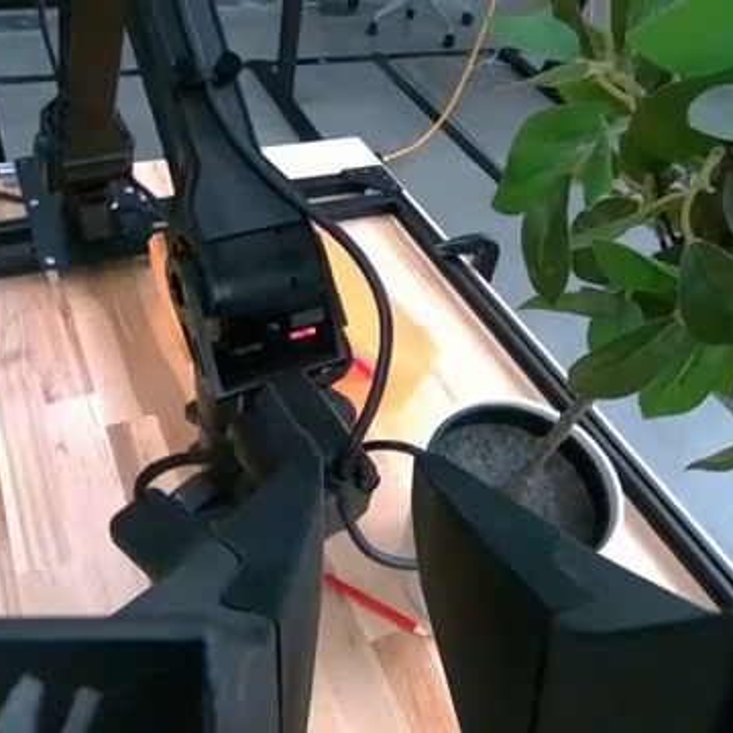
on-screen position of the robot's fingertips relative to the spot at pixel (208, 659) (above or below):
Above
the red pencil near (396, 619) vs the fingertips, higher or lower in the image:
Lower
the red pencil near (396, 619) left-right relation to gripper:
Right
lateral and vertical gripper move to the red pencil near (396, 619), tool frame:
Right by 51 mm, then down by 294 mm
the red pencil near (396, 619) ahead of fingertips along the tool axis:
297 mm
